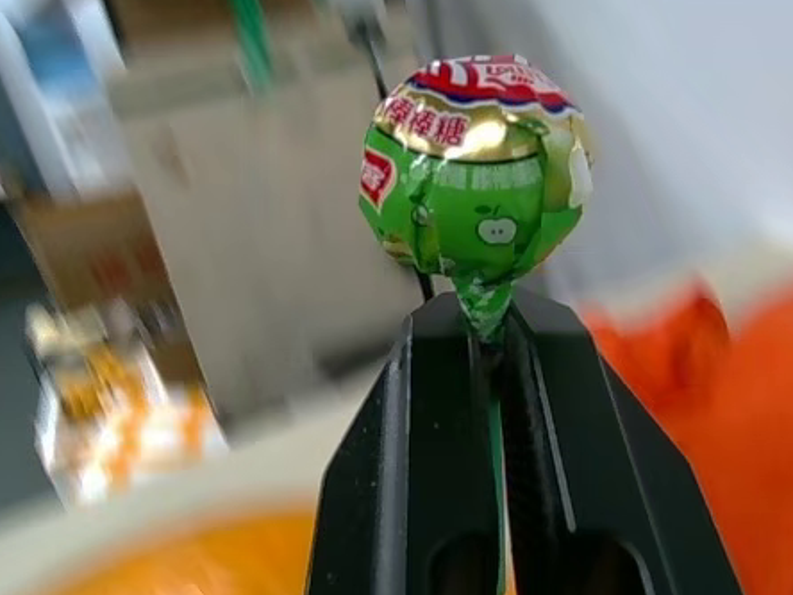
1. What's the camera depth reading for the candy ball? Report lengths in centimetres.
Maybe 7.3 centimetres.
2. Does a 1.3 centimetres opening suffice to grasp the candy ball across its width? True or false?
False
